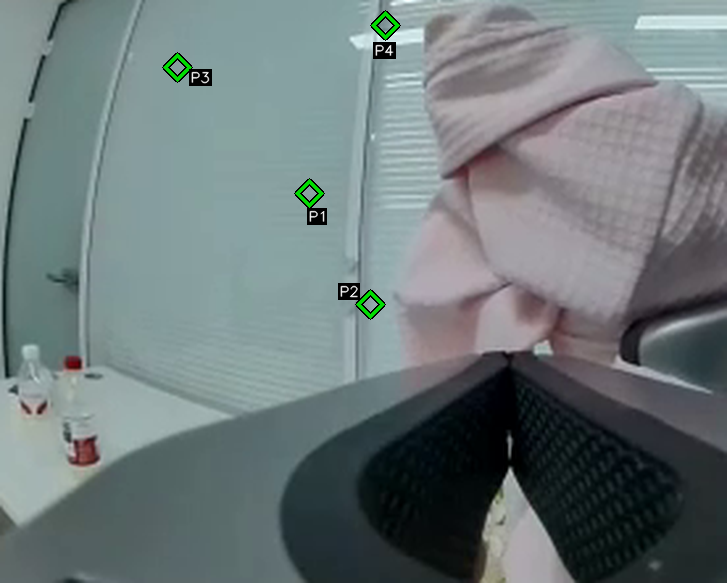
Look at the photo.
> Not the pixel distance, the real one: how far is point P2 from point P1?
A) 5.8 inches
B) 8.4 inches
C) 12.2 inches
C
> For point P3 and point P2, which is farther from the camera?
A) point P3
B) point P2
A
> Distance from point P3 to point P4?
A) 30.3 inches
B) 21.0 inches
A
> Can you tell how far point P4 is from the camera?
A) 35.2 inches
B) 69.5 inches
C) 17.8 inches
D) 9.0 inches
A
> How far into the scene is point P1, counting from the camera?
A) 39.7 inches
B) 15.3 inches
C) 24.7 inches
A
